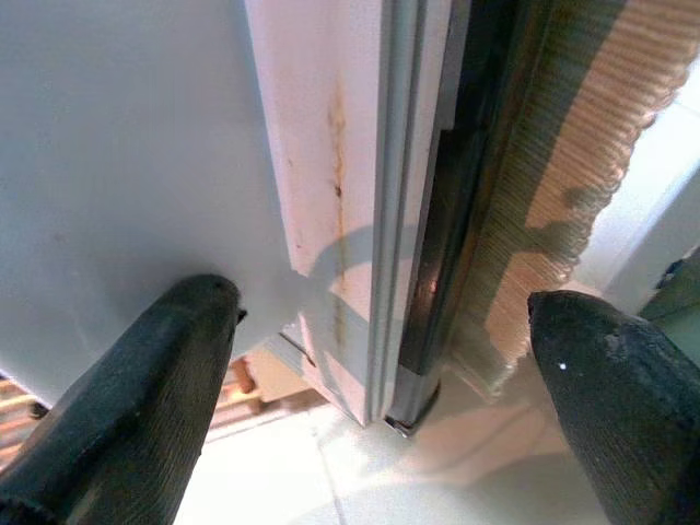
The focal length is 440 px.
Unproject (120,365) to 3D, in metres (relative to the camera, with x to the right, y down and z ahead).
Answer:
(-0.033, 0.016, 0.064)

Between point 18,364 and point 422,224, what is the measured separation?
0.285ft

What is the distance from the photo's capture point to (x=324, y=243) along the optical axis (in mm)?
108

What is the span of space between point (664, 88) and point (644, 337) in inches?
2.05

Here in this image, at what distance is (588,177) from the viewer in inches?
4.22

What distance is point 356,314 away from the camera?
0.121 meters

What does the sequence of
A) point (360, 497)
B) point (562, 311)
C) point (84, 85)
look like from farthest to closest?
point (360, 497), point (562, 311), point (84, 85)

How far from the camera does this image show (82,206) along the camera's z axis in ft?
0.246

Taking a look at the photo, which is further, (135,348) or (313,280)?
(313,280)

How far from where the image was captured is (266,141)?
95 millimetres

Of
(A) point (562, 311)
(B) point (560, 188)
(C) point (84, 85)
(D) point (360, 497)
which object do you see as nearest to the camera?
(C) point (84, 85)

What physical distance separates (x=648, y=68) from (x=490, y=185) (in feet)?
0.131

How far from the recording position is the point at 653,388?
64 mm

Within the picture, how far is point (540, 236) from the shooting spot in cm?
12.5

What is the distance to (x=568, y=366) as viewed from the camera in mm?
83

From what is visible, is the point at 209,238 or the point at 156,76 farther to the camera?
the point at 209,238

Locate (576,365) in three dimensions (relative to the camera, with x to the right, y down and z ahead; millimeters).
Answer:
(42, 20, 80)

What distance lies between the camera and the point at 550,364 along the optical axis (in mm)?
91

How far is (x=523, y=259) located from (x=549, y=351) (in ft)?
0.150

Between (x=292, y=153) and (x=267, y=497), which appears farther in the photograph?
(x=267, y=497)

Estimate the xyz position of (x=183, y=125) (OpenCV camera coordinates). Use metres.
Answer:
(-0.030, -0.024, 0.079)

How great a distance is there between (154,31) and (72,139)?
0.021 m
